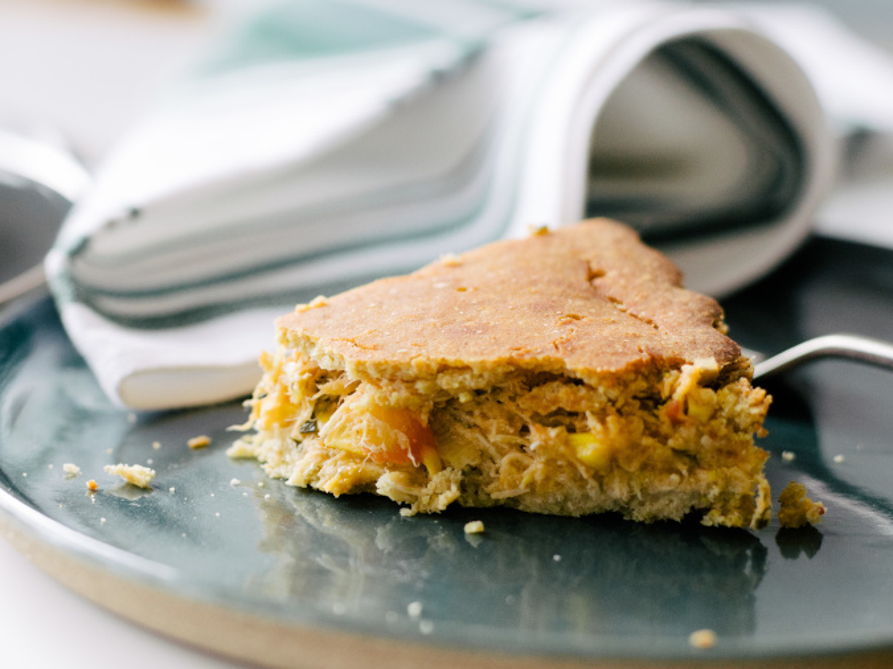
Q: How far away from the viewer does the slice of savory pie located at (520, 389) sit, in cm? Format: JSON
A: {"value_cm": 36.9}
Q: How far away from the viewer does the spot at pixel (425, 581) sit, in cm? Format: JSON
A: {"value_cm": 34.4}
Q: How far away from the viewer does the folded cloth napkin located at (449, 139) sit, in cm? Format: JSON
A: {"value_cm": 49.0}
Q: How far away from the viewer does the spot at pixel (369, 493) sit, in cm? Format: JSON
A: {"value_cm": 37.4}
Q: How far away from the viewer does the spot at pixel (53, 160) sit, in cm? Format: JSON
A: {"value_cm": 55.7}
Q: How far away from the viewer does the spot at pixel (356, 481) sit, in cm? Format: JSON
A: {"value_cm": 37.3}
